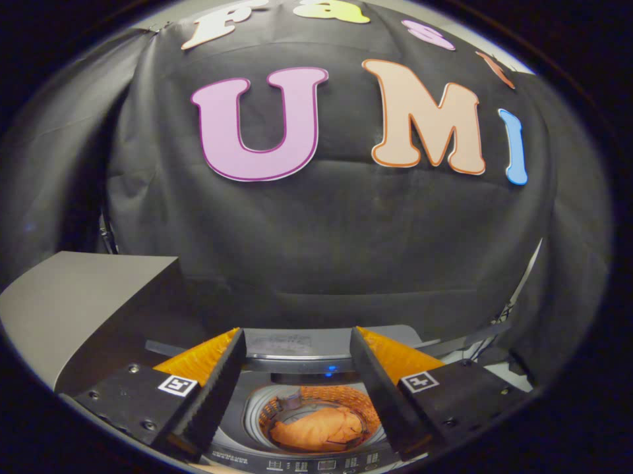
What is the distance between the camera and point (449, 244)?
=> ~45.2 cm
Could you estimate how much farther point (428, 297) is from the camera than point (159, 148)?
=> ~14.2 cm
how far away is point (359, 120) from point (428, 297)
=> ~50.3 cm
